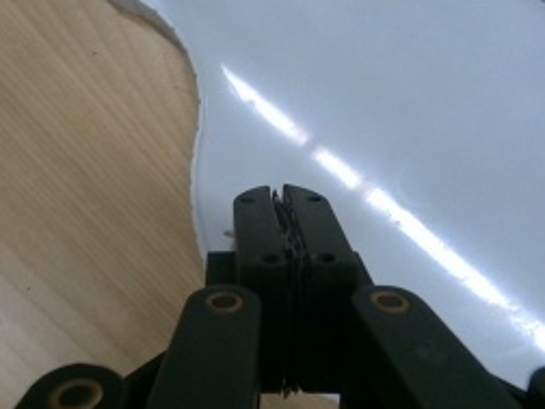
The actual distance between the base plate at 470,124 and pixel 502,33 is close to 37 mm.
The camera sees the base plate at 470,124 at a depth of 179 mm.
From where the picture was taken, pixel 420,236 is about 176 mm away.
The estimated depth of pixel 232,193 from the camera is 176 mm.
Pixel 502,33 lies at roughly 181 mm from the camera.
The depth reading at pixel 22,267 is 187 mm.
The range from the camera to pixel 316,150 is 178 mm.
